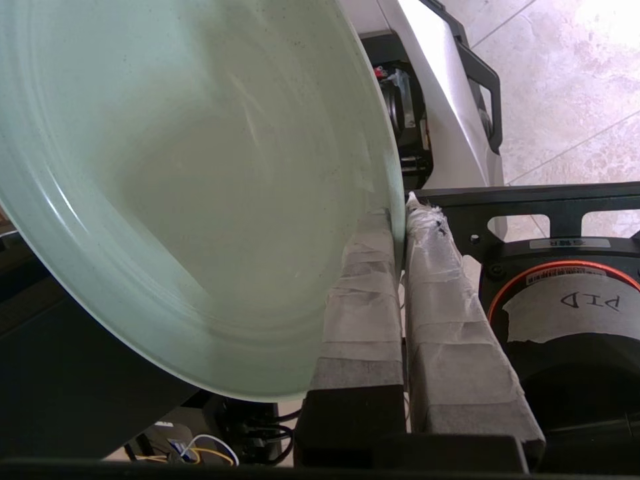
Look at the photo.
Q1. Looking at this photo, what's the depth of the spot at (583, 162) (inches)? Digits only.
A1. 38.7

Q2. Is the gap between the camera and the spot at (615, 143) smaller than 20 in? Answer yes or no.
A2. no

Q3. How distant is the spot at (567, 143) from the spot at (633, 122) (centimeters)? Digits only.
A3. 13.9

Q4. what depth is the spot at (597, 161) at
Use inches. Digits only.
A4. 38.3

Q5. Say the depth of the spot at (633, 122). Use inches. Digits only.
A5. 35.5

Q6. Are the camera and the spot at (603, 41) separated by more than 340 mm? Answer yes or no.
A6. yes

